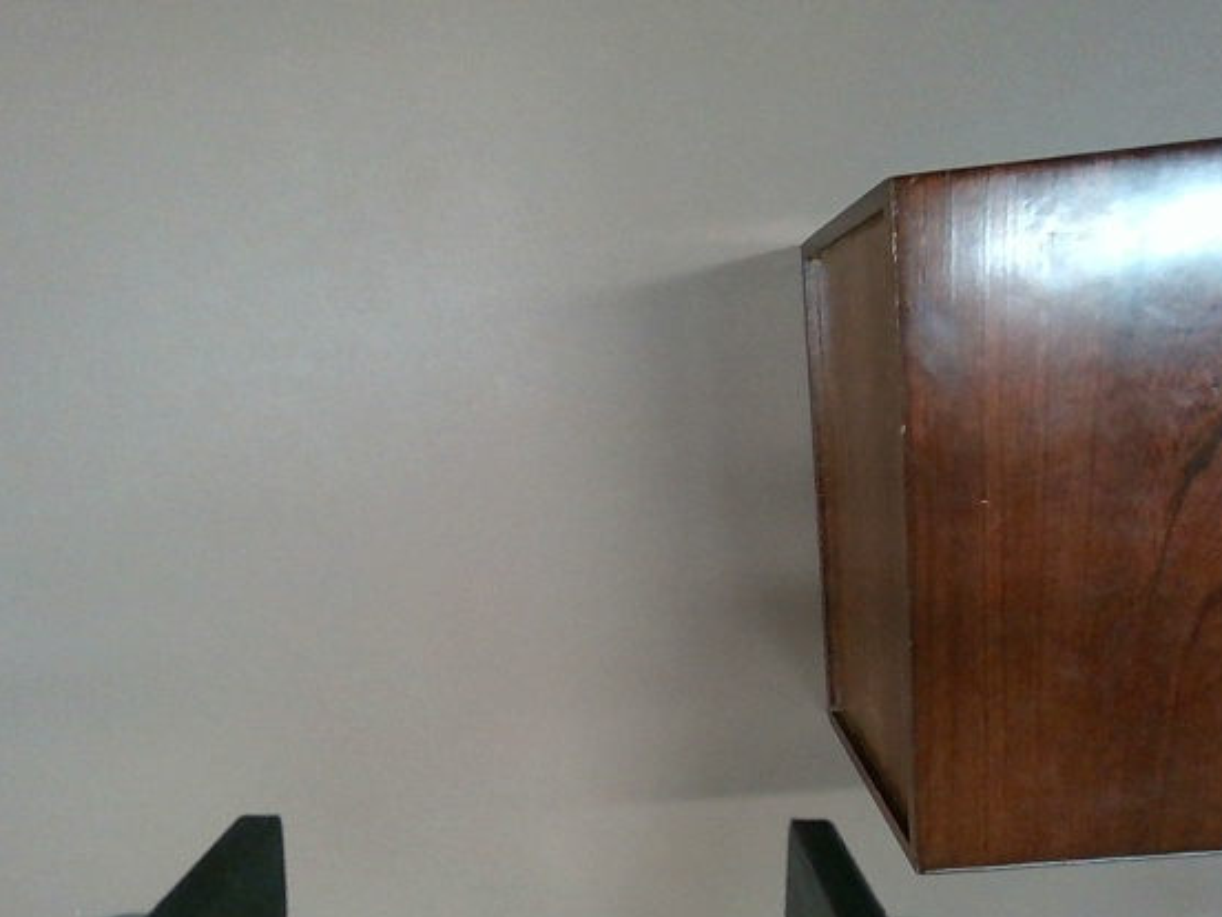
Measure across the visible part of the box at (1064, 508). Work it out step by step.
Real size: about 33.8 cm
Edge pixels: (1043, 162), (1086, 858)
Size in the image = sqrt((1086 - 1043)^2 + (858 - 162)^2) = 697 px
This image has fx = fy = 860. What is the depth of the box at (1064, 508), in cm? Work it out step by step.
Distance = focal length * real size / size in the image = 860 * 33.8 / 697 = 41.7 cm
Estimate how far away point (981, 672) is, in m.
0.419
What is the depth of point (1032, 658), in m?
0.416
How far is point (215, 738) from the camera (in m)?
0.675
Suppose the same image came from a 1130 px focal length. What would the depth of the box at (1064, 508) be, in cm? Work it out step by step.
Distance = focal length * real size / size in the image = 1130 * 33.8 / 697 = 54.8 cm
